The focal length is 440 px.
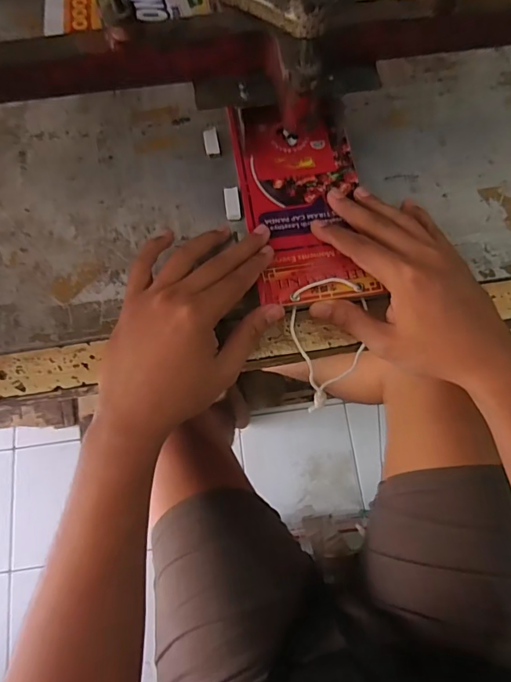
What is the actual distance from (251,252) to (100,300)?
12.8cm

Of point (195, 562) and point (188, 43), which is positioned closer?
point (188, 43)

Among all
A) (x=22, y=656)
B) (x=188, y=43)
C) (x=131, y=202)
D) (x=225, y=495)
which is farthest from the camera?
(x=225, y=495)

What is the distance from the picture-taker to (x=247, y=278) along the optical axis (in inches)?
13.22

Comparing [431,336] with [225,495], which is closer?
[431,336]

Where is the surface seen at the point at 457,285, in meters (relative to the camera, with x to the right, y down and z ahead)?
(0.145, -0.039, 0.307)

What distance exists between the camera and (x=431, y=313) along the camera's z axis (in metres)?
0.30

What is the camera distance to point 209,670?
17.95 inches

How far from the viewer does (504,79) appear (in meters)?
0.43

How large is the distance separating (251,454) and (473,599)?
2.618ft

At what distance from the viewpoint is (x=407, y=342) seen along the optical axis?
1.028 ft

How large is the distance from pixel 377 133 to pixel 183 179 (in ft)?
0.60

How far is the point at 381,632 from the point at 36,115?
59.9cm

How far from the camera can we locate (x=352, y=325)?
0.33m

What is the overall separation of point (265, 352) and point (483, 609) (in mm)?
358

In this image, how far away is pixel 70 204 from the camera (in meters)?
0.39

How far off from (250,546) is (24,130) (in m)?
0.50

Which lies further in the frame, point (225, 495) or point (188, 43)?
point (225, 495)

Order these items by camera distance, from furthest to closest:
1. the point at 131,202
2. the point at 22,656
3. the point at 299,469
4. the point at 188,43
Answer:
the point at 299,469 → the point at 131,202 → the point at 188,43 → the point at 22,656

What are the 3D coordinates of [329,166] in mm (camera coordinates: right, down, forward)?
(67, -156, 393)

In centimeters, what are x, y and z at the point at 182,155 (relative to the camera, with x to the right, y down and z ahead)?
(-6.4, -16.6, 40.1)

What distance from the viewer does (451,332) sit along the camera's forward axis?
301mm

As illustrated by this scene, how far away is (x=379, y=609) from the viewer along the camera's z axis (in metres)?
0.47
